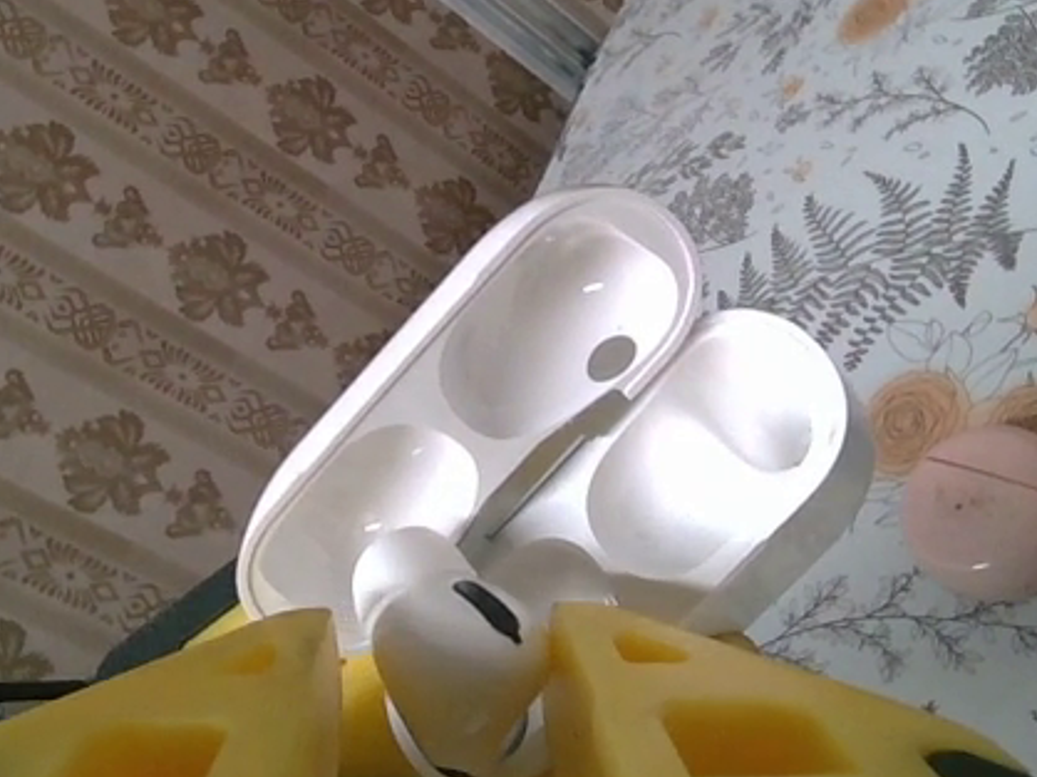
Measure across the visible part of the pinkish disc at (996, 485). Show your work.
True span ≈ 4.9 cm
Edges: (996, 423), (996, 601)
Span in the image = 601 − 423 = 178 px
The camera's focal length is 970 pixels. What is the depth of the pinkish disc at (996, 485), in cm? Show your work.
Depth = focal length × true span / span in the image = 970 × 4.9 / 178 = 26.7 cm
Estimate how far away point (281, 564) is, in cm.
10.1
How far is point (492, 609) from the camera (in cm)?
8.9
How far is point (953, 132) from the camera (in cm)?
38.0
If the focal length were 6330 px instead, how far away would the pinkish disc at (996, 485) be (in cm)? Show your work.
Depth = focal length × true span / span in the image = 6330 × 4.9 / 178 = 174.3 cm
